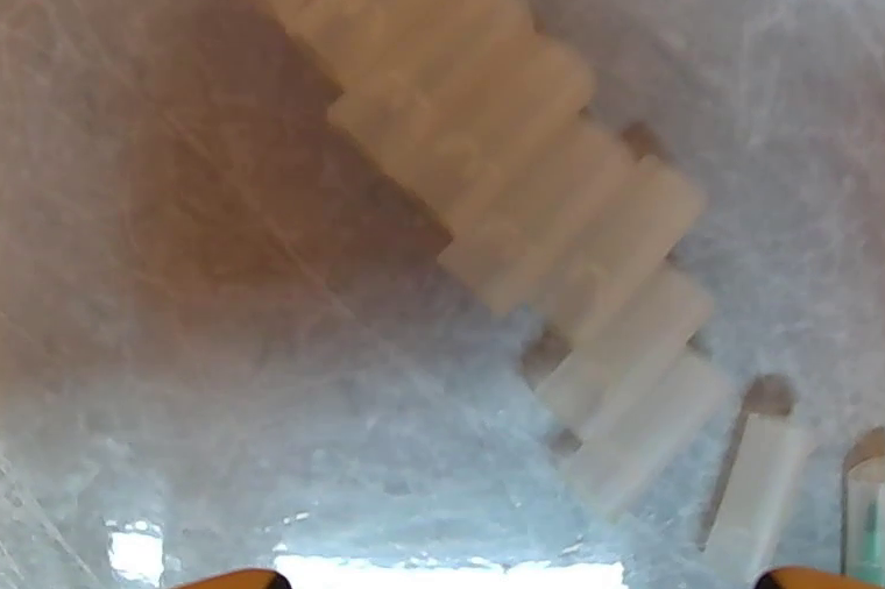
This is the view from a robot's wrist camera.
* **TCP approach distance the loose caps:** 6.5 cm.
* **left or right from the jaws to the stray cap:** Right.
* **wrist-cam TCP alignment to the loose caps:** Right: 0.1 cm, then up: 3.8 cm.
* **gripper advance to level with the stray cap:** 5.2 cm.
